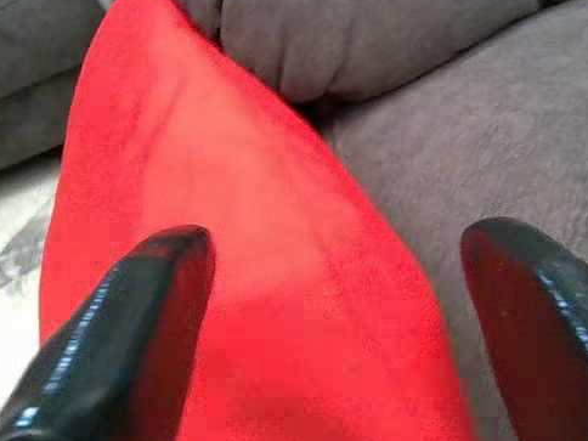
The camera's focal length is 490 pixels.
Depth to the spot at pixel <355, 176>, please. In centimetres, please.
22.0 cm
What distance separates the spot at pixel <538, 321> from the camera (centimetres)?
7.2 cm
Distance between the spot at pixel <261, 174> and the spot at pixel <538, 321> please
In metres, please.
0.119 m
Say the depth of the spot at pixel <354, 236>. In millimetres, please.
161 mm
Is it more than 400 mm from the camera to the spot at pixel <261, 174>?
Nope
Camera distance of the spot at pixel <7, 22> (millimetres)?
701 mm
